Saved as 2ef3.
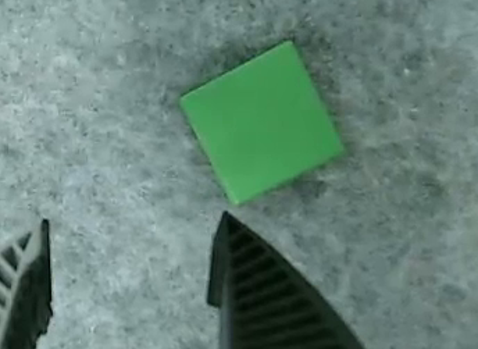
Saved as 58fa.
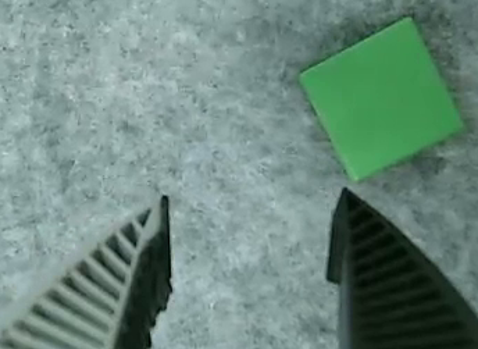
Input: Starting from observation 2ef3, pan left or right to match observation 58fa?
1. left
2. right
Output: 1
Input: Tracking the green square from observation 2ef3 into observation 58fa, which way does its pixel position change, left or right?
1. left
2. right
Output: 2
